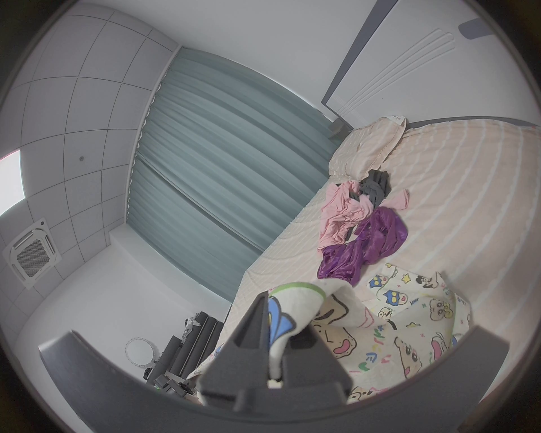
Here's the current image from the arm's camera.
Depth estimate for pixel (258, 95), please. Report lengths in feet. Leave out the unit.
Answer:
4.1
Give me the depth of pixel (243, 230). Report lengths in feet. Leave out the unit.
Answer:
6.2
Estimate depth: pixel (203, 106). Report lengths in feet. Leave out the unit.
Answer:
4.4
Give an estimate of the distance between pixel (279, 125) and pixel (183, 277). Report lengths in feet. Leave out the unit.
Answer:
9.7
Range to pixel (206, 100) (feet)? Leave out the unit.
Answer:
4.4
So which is further, pixel (279, 125) or pixel (183, 277)?
Answer:
pixel (183, 277)
How far does pixel (275, 268) lie from the point of view of this shot (feet)? Leave out the unit.
Answer:
3.4
Checking: how far is pixel (206, 100) from pixel (275, 268) (feet)? Leave out the unit.
Answer:
6.3
